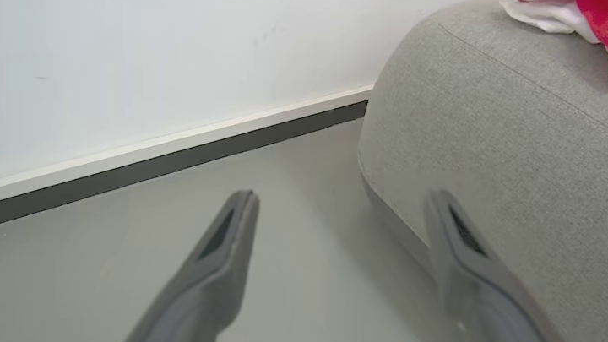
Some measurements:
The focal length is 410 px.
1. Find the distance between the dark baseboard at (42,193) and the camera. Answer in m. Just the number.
0.578
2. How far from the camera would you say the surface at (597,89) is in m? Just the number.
0.322
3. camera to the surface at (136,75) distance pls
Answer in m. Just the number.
0.548
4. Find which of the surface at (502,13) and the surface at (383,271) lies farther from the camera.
surface at (383,271)
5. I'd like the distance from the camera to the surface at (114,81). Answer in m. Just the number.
0.538
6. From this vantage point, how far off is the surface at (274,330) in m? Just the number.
0.497
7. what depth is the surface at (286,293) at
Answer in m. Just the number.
0.535
